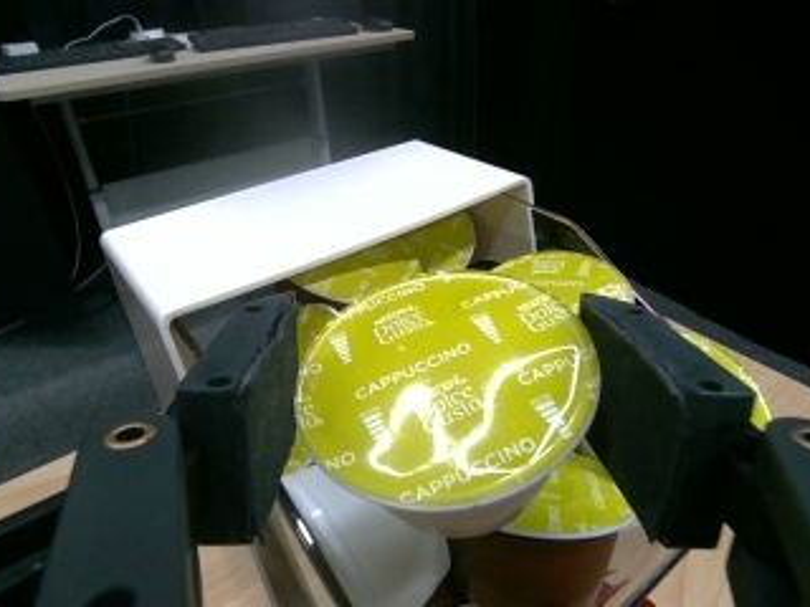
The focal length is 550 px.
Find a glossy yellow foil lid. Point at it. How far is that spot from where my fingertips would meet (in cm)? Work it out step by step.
Where the fingertips would meet: at (432, 335), depth ≈ 11.2 cm
Glossy yellow foil lid: at (446, 385), depth ≈ 8.8 cm
Ahead = object depth - fingertip depth = 8.8 - 11.2 = -2.4 cm
Right of the fingertips ≈ 0.0 cm
Down from the fingertips ≈ 0.7 cm
Straight-line distance = sqrt(ahead^2 + right^2 + down^2) = sqrt((-2.4)^2 + 0.0^2 + 0.7^2) = 2.5 cm
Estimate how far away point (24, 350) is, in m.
1.51
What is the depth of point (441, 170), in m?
0.21
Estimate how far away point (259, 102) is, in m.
1.74
